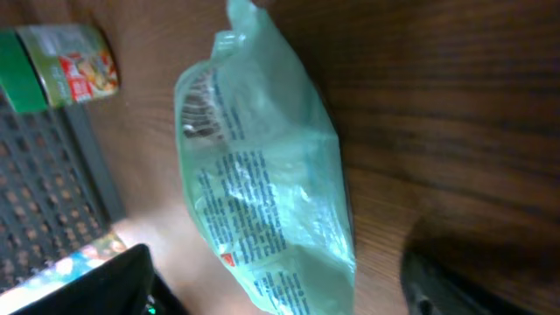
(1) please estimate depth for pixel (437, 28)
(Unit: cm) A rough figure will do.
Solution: 7 centimeters
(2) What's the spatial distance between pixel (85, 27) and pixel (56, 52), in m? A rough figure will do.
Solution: 0.04 meters
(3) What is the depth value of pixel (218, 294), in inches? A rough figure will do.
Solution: 11 inches
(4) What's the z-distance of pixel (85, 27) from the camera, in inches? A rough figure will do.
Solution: 10 inches
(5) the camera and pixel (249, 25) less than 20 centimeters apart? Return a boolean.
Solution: True
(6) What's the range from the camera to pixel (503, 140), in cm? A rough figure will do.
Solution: 6 centimeters
